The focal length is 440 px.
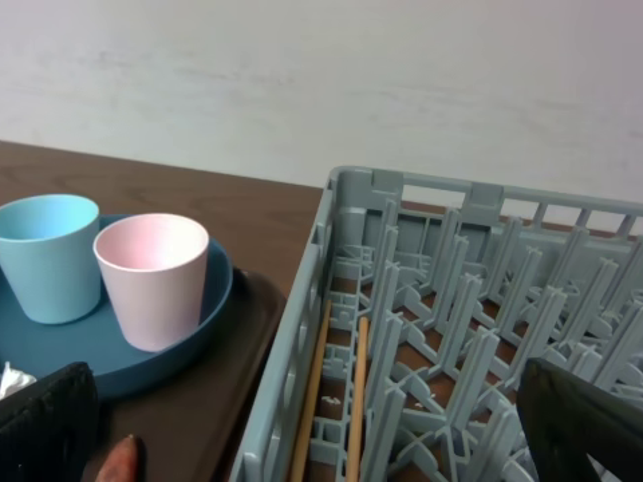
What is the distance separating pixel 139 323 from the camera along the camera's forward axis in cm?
28.6

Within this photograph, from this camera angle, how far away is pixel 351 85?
549 millimetres

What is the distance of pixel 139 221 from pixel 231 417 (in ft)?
0.497

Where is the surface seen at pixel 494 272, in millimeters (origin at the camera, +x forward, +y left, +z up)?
(414, -161, -29)

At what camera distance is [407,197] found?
608 millimetres

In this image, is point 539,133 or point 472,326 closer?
point 472,326

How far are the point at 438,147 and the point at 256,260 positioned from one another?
28.6 cm

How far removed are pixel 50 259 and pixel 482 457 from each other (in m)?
0.300

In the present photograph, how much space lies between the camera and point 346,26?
519 mm

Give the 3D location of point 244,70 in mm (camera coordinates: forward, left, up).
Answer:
(561, 101, 223)

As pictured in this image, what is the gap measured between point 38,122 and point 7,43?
11.4cm

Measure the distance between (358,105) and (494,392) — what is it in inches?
15.15

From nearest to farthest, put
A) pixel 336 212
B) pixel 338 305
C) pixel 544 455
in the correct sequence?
1. pixel 544 455
2. pixel 338 305
3. pixel 336 212

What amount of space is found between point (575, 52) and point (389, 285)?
0.393 metres

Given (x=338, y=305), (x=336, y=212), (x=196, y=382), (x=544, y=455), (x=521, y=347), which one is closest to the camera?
(x=544, y=455)

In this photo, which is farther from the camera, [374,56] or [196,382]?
[374,56]

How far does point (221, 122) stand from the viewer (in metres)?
0.600

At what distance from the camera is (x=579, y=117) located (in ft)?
1.729

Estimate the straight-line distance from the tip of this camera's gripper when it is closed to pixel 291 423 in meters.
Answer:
0.154

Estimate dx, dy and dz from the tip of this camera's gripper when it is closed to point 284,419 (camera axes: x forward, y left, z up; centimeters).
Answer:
(11.3, 1.2, -5.1)

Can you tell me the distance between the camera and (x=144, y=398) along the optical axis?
282 millimetres

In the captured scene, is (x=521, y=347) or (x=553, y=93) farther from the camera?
(x=553, y=93)

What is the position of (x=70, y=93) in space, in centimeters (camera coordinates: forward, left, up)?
(61.4, 36.9, 21.8)

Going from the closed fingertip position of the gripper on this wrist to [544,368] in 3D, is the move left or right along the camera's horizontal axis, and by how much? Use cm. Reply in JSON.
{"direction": "right", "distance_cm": 5.0}

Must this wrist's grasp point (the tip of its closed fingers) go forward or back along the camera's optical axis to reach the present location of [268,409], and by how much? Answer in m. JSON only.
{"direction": "forward", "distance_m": 0.078}

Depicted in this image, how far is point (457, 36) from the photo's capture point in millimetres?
507

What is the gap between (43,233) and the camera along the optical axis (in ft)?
1.057
